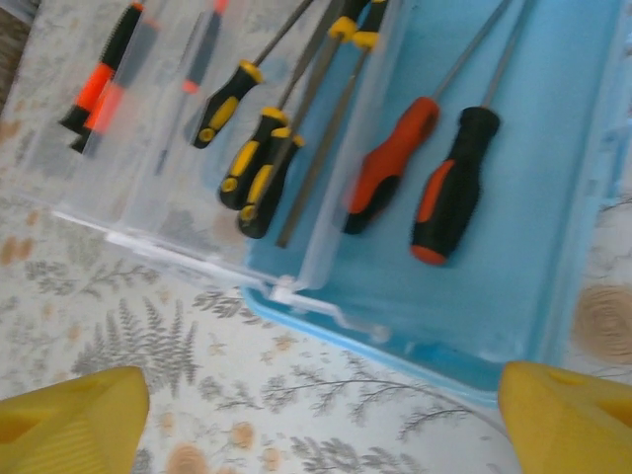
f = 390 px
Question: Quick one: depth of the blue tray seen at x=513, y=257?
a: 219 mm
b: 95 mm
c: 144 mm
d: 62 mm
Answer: a

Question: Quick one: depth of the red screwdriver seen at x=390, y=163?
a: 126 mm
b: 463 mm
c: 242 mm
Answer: c

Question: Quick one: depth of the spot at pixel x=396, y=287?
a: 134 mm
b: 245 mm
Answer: b

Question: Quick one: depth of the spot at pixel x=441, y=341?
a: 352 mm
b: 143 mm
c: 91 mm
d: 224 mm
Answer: d

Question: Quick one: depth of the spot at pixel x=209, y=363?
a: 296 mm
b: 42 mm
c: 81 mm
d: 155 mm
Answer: a

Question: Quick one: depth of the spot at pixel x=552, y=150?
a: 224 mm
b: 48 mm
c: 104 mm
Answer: a

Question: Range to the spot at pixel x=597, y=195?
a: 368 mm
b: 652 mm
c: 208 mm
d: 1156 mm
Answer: c

